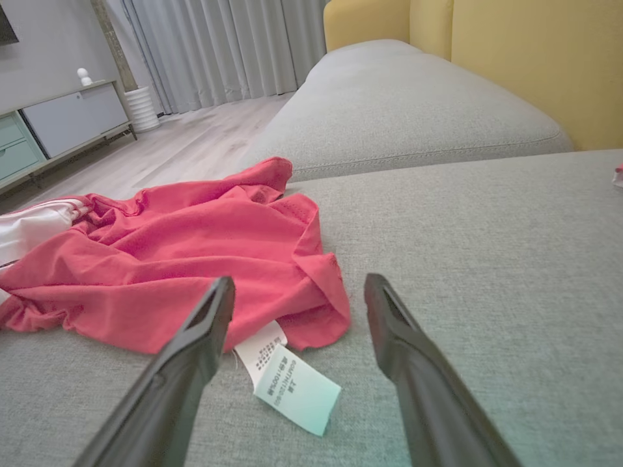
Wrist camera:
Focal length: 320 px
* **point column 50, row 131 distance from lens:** 1979 mm
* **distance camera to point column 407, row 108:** 586 mm
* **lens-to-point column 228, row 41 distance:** 3311 mm
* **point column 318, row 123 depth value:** 621 mm
